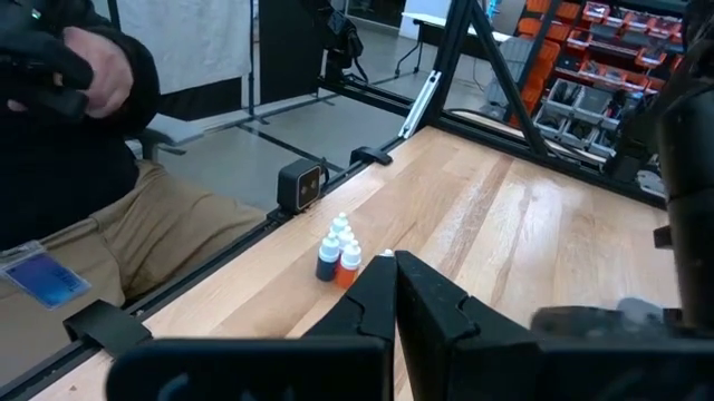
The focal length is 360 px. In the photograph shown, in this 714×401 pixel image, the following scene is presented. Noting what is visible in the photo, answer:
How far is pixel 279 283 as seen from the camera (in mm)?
322

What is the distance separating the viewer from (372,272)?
89mm

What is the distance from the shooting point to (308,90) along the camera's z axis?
3.20 m

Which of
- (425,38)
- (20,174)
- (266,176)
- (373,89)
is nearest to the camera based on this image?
(20,174)

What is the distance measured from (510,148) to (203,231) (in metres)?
0.59

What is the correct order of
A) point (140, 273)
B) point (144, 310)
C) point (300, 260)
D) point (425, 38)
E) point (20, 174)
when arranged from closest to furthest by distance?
1. point (144, 310)
2. point (300, 260)
3. point (20, 174)
4. point (140, 273)
5. point (425, 38)

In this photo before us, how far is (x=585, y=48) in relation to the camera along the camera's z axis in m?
2.01

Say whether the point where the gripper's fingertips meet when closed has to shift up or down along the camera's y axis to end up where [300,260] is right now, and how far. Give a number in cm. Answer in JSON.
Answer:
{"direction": "down", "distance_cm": 3.7}

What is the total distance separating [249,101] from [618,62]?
232.3cm

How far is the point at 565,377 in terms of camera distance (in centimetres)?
3.6

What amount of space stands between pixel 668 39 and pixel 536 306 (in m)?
2.07

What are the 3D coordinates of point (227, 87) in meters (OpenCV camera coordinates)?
(-0.889, -0.782, 2.439)

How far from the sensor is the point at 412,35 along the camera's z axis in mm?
4598

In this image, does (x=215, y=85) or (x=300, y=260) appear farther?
(x=215, y=85)

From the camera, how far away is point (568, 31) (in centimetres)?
207.8

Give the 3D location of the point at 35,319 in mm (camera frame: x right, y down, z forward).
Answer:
(-407, 146, 452)

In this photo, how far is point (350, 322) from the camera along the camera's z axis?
0.210 ft

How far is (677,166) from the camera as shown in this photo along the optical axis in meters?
0.17

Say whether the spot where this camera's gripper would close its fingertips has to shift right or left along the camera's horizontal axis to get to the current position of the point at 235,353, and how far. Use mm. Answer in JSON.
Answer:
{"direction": "left", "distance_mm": 23}

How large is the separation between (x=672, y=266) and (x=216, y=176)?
1851 millimetres

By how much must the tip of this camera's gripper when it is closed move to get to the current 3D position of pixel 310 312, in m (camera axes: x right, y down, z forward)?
(-0.051, 0.073, 0.192)

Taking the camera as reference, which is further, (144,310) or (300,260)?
(300,260)

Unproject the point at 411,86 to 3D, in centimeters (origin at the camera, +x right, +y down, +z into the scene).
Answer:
(52.8, -117.9, 365.3)

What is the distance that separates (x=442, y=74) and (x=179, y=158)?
172.8 cm

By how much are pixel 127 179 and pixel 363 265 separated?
543 millimetres

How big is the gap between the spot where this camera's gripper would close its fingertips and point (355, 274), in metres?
0.22

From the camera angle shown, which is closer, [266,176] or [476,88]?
[266,176]
